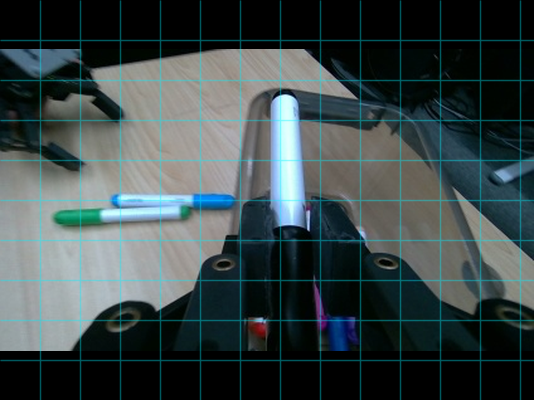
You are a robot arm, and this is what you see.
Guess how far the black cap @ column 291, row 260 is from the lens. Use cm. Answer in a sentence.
Relative to the camera, the black cap @ column 291, row 260 sits at a depth of 9.4 cm.
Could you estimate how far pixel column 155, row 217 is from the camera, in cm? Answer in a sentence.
Pixel column 155, row 217 is at a depth of 29.6 cm.
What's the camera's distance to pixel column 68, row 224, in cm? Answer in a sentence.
Pixel column 68, row 224 appears at a camera distance of 28.1 cm.
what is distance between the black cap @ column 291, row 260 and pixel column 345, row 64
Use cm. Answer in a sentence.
The vector from the black cap @ column 291, row 260 to pixel column 345, row 64 has a length of 172.3 cm.
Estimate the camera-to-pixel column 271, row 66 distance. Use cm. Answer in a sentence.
Pixel column 271, row 66 lies at roughly 50.8 cm from the camera.
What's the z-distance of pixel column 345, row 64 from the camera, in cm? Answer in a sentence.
Looking through the camera, pixel column 345, row 64 is about 155.6 cm away.
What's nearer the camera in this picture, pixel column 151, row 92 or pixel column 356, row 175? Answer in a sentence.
Of pixel column 151, row 92 and pixel column 356, row 175, the one in front from the camera's view is pixel column 356, row 175.
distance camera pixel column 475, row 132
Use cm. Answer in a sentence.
The depth of pixel column 475, row 132 is 153.6 cm.
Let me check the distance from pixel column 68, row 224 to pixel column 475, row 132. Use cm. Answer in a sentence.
The vector from pixel column 68, row 224 to pixel column 475, row 132 has a length of 191.3 cm.
